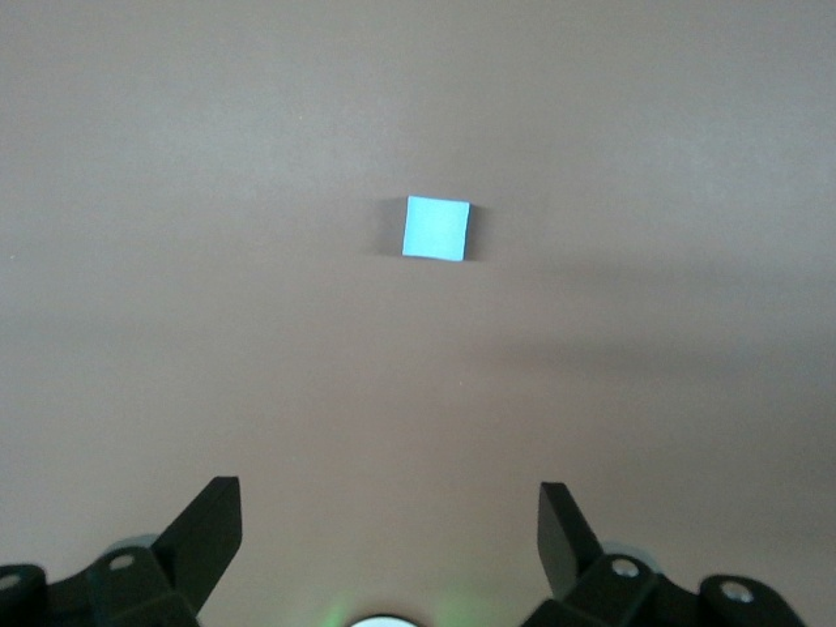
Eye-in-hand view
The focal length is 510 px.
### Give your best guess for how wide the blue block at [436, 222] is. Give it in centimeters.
6.1 centimeters

